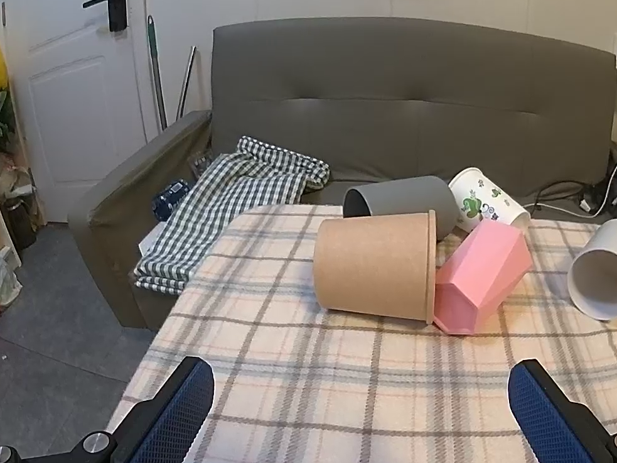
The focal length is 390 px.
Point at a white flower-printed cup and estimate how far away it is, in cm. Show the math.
Pixel: (484, 196)
Edges: (468, 232), (503, 191)
Apparent span = √((503 - 468)² + (232 - 191)²) = 54 px
Actual span ≈ 5.7 cm
Depth = focal length × actual span / apparent span = 390 × 5.7 / 54 = 41.2 cm
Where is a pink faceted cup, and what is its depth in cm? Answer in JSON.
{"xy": [484, 284], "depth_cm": 27.8}
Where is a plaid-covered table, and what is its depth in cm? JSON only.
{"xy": [375, 422], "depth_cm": 23.1}
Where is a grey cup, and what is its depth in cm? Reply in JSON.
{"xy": [403, 199], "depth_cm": 36.1}
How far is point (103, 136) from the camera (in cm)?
120.1
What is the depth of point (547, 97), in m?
0.883
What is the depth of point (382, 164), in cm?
101.0
